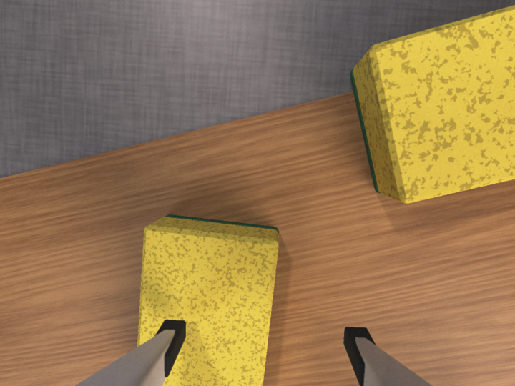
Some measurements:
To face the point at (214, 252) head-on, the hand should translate 0.023 m to the left and 0.034 m up.
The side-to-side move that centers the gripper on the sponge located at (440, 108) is 0.068 m to the right.
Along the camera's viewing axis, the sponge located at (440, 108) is 0.123 m out.
